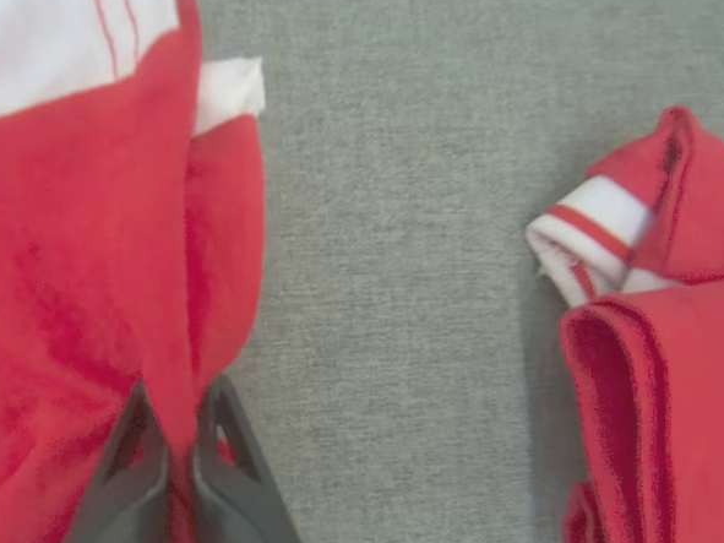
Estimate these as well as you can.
Operator: I need the actual distance from the spot at pixel column 373, row 468 to the spot at pixel column 391, row 293, not the on-screen one. Use cm.
Robot: Roughly 4.2 cm.
Operator: How far does the spot at pixel column 474, row 271 lie from the point of view of this shot (cm)?
Robot: Roughly 16.0 cm.
Operator: What's the distance to the spot at pixel column 373, row 468 from the camera position (cm)?
Robot: Roughly 14.3 cm.
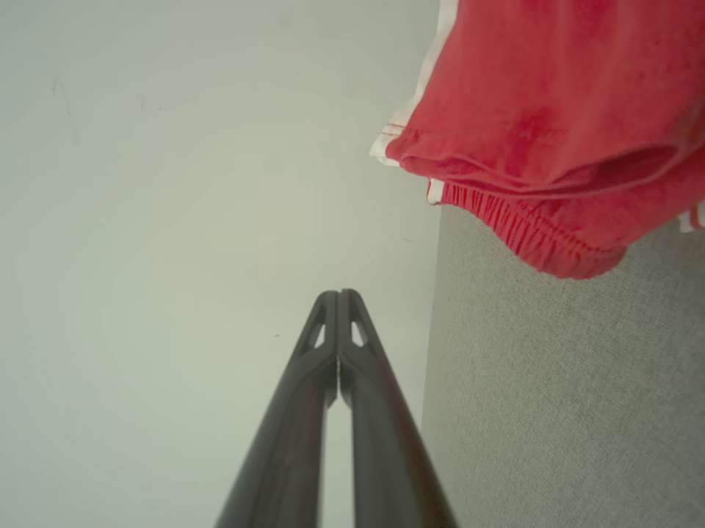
Operator: I need the actual distance from the spot at pixel column 470, row 394 to the spot at pixel column 60, row 95, not the on-screen one. Use cm.
Robot: Roughly 69.0 cm.
Operator: How far does the spot at pixel column 203, row 124 lie from the point of view of this shot (cm)?
Robot: Roughly 54.5 cm.
Operator: What's the distance to the spot at pixel column 587, row 240 from the camera position (cm)?
Robot: Roughly 11.1 cm.
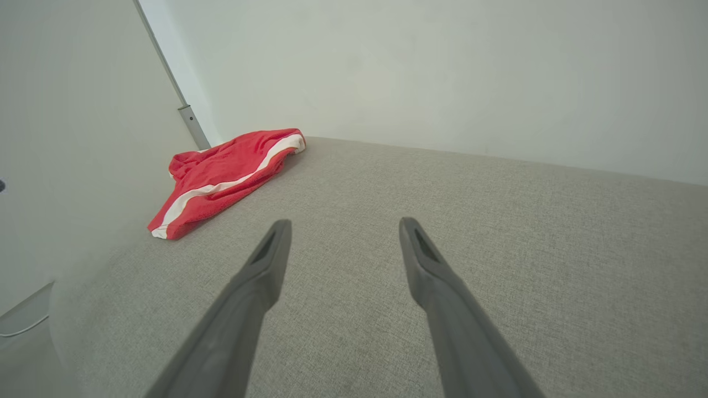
Operator: I need the actual distance from the spot at pixel column 530, row 261 to the spot at pixel column 194, row 71, not the on-screen one. Use cm.
Robot: Roughly 120.8 cm.
Operator: How far does the spot at pixel column 545, row 260 lie from the point of view of this shot (cm)?
Robot: Roughly 20.7 cm.
Operator: What's the distance to the spot at pixel column 194, row 71 from the camera position (cm)?
Robot: Roughly 97.3 cm.
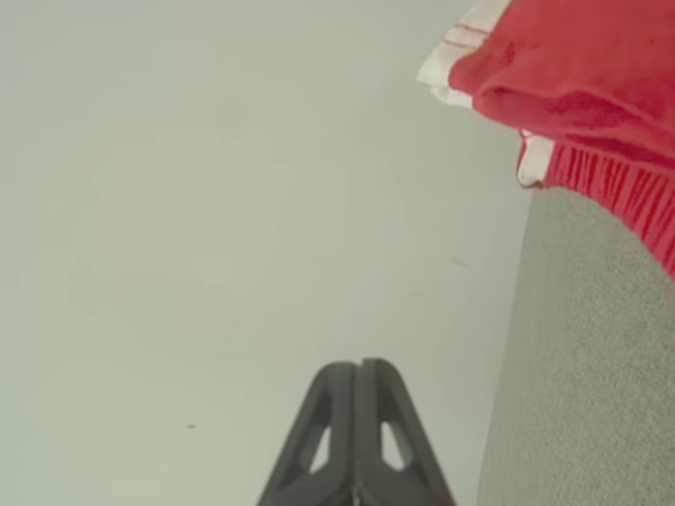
Operator: I need the actual distance from the spot at pixel column 631, row 384 to the spot at pixel column 403, row 133, not the on-screen one. Use cm.
Robot: Roughly 34.2 cm.
Operator: How far does the spot at pixel column 20, row 183 lie from the point of view of this shot (cm)?
Robot: Roughly 60.6 cm.
Operator: What's the distance to the spot at pixel column 416, row 213 from the camera position (cm)?
Robot: Roughly 59.6 cm.
